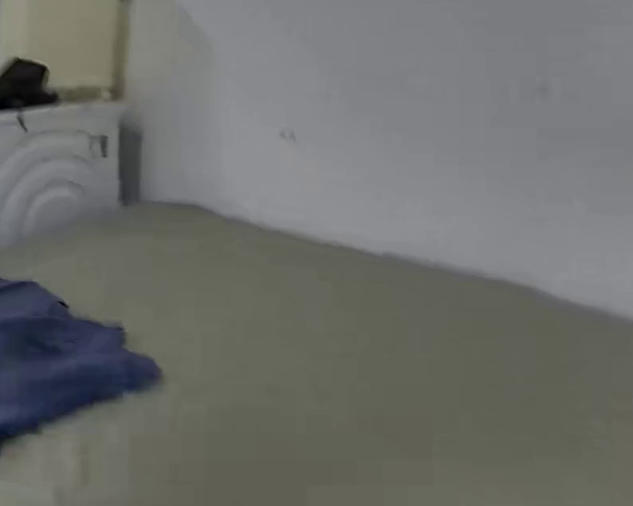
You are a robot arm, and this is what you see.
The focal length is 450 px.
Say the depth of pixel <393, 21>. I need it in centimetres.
103.8
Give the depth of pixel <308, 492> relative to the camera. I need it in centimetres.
37.2
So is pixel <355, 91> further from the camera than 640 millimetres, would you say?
yes
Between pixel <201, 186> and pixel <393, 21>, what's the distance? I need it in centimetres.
76.8
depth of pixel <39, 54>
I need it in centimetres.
119.9
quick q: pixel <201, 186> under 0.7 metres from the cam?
no
